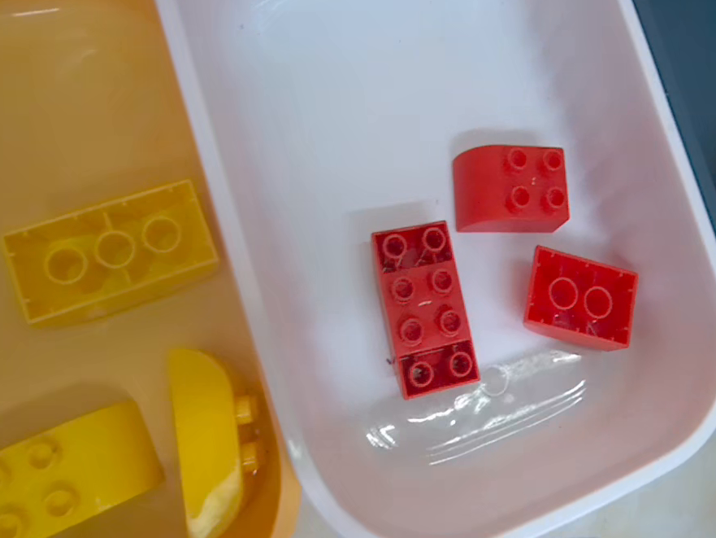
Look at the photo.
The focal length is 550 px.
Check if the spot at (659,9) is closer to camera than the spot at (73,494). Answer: no
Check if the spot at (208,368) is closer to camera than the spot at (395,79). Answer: yes
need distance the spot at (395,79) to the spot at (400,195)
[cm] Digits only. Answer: 5.1
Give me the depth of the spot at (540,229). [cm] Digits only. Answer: 23.9
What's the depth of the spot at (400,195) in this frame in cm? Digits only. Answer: 24.9
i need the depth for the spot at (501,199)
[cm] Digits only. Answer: 22.9
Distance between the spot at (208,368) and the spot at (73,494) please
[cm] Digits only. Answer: 5.9
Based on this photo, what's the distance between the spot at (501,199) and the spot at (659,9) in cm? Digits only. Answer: 14.4
